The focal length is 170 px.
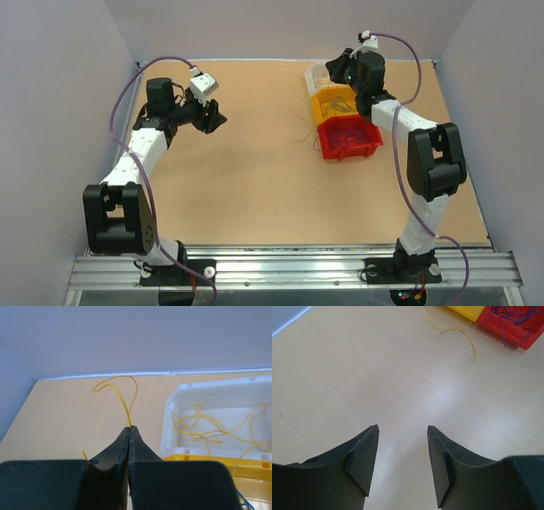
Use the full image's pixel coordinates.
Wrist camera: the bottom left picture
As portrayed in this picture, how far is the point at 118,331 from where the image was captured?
0.345m

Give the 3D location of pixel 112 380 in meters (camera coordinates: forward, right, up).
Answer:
(0.492, -0.071, 0.084)

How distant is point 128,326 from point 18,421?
557mm

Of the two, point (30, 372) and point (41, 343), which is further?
point (30, 372)

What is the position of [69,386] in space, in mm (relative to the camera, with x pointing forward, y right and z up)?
(577, -232, 79)

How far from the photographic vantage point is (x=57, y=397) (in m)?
0.581

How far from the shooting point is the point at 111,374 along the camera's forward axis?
504 mm

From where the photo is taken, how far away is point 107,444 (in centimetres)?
39.5

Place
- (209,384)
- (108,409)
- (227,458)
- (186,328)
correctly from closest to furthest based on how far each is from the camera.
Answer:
(227,458) → (209,384) → (186,328) → (108,409)

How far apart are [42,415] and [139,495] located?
63.0cm

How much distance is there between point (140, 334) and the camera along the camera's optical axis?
338 mm

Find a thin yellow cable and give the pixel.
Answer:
[121,399]

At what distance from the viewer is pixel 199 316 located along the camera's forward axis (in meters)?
0.266

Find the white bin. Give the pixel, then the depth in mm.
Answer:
(170, 416), 308 mm

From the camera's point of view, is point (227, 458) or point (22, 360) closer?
point (227, 458)

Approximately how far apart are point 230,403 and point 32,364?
647mm

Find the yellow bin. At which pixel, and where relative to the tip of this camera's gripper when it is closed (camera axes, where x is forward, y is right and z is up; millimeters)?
(251, 472), offset (60, 150, -60)

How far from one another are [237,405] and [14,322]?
54.0 centimetres

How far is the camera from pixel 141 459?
0.258ft

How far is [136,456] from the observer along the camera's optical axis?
3.22 inches
